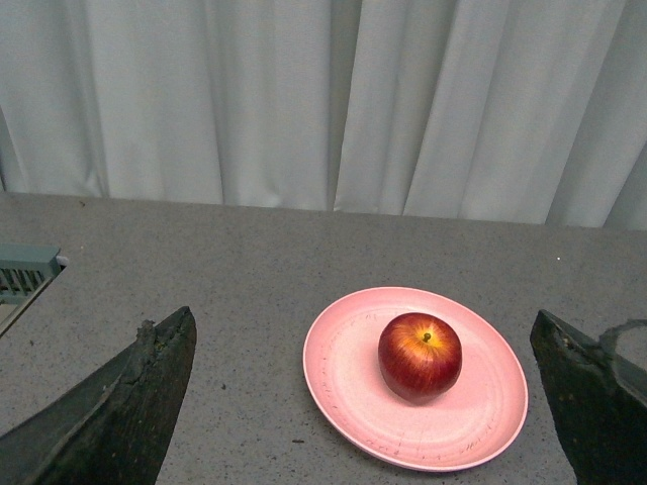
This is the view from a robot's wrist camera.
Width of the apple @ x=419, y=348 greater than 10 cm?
nope
